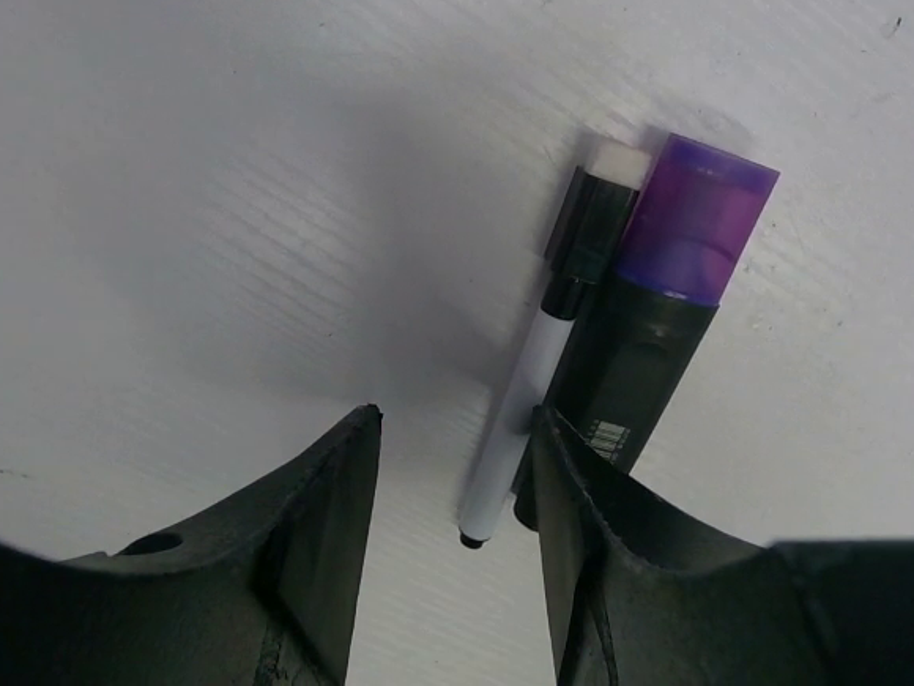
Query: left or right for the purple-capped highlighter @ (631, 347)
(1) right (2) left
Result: (1) right
